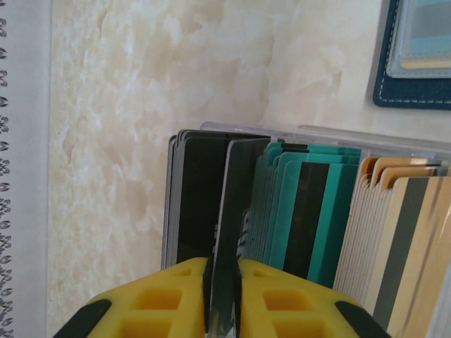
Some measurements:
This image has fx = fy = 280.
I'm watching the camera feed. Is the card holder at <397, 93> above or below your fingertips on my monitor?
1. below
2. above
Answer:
2. above
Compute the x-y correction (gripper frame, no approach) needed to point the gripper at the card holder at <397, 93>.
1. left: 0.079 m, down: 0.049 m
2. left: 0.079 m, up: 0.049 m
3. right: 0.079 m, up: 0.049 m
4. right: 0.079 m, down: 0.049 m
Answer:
3. right: 0.079 m, up: 0.049 m
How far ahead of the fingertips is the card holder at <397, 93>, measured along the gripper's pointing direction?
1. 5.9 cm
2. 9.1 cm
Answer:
1. 5.9 cm
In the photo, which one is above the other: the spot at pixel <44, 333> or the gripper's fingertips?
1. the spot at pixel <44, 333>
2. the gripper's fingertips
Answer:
2. the gripper's fingertips
